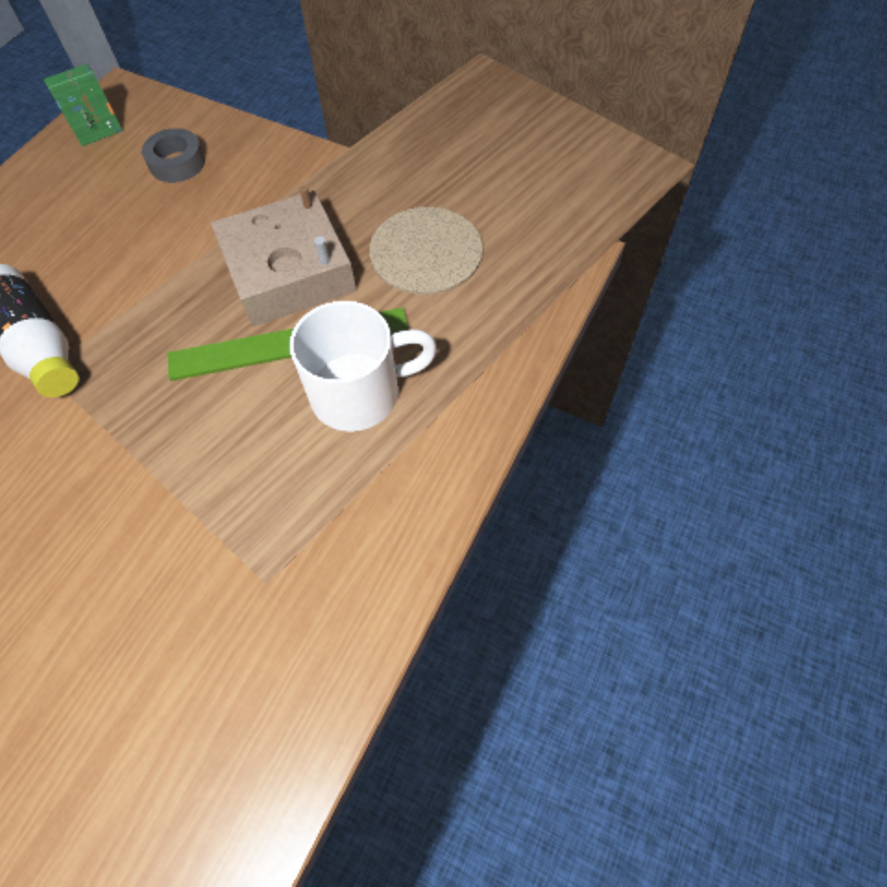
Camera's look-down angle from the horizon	62 deg
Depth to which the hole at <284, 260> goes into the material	0.4 in
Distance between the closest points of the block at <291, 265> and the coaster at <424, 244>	0.9 in
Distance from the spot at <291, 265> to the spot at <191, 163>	7.1 in
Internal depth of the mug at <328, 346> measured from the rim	2.5 in
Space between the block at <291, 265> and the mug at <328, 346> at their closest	2.4 in
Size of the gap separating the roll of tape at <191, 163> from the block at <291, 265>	4.2 in
